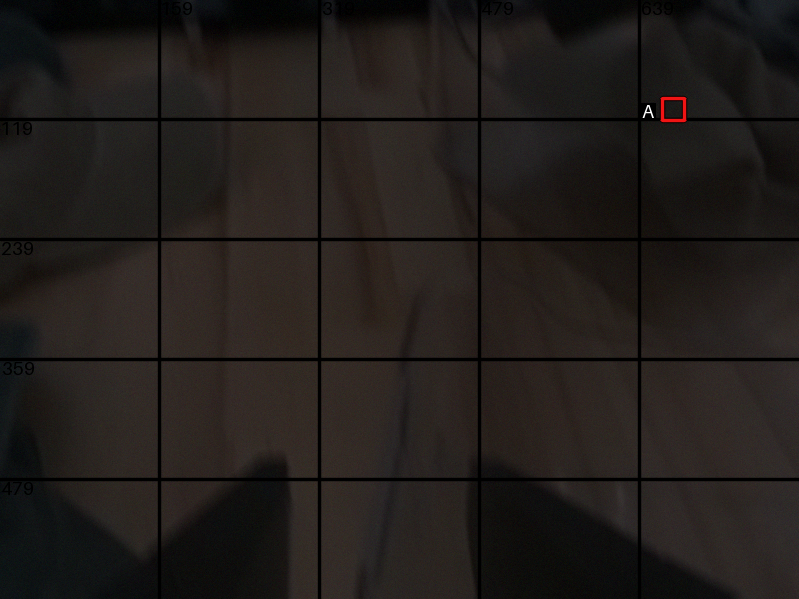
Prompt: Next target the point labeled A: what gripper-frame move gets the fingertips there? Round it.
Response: right: 16 cm; up: 4 cm; forward: 29 cm

